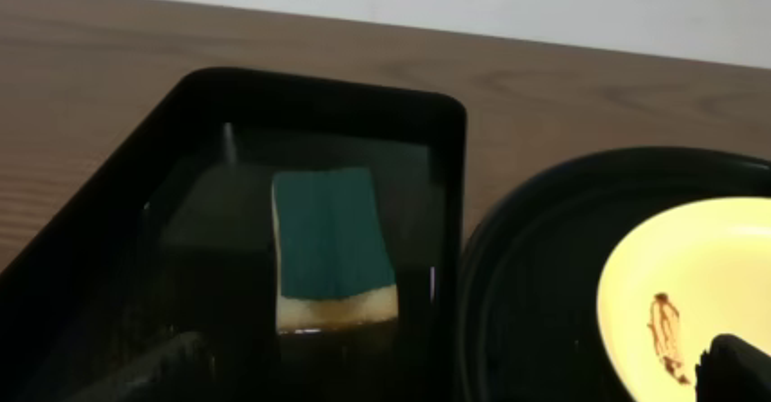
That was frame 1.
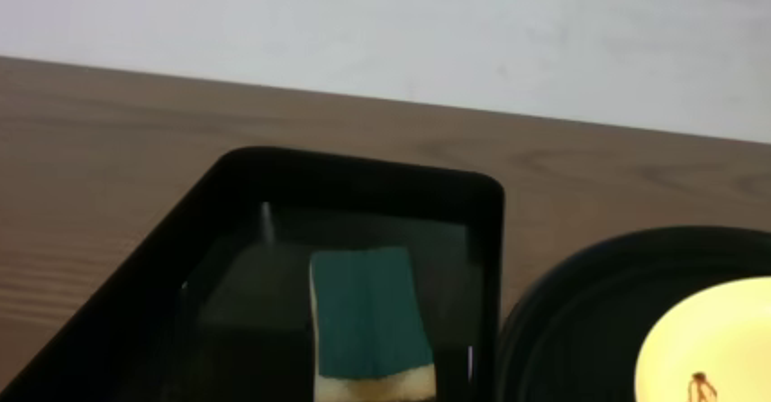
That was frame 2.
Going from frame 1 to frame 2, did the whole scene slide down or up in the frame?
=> down
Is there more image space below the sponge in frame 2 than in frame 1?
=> no
